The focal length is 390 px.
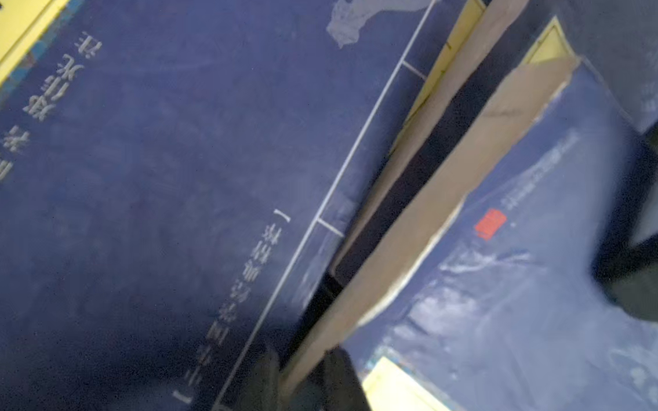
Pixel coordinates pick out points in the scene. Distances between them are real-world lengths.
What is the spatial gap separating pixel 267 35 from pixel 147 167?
1.72 inches

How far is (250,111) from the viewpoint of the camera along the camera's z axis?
0.096 m

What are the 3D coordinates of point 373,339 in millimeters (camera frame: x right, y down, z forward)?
(10, 29, 100)

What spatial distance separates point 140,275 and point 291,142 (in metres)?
0.046

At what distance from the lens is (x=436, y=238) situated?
0.318ft

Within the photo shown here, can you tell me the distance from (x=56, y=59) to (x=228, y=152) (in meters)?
0.043

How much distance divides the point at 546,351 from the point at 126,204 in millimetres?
112

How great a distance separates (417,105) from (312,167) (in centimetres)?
4.3

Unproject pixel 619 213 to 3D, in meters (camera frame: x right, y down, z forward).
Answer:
(0.074, 0.001, 0.109)

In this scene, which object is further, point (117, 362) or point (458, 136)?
point (458, 136)

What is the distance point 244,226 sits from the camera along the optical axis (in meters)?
0.096

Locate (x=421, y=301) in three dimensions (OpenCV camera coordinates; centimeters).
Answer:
(2.2, 2.1, 10.2)

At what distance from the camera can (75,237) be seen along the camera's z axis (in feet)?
0.269

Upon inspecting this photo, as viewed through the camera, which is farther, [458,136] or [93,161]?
[458,136]

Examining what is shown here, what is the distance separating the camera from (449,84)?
0.122m

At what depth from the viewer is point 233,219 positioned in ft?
0.312

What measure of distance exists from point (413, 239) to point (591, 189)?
1.82 inches

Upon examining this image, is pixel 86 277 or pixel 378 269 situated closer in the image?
pixel 86 277

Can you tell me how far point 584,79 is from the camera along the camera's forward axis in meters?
0.096

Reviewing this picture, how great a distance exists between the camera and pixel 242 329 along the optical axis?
0.097 metres

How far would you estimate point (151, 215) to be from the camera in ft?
0.289
